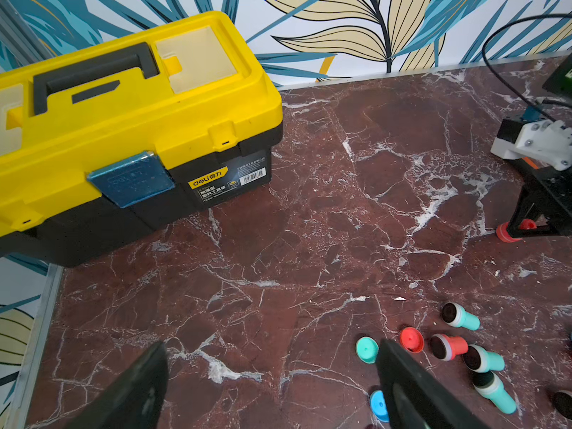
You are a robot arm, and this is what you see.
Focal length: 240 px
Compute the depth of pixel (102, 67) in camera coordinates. ~25.5 cm.
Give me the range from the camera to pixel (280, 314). ~31.9 cm.
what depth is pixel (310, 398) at ~28.2 cm.
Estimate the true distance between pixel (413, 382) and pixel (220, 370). ~28.0 cm.
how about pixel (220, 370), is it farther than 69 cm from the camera No.
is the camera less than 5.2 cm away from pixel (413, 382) No.
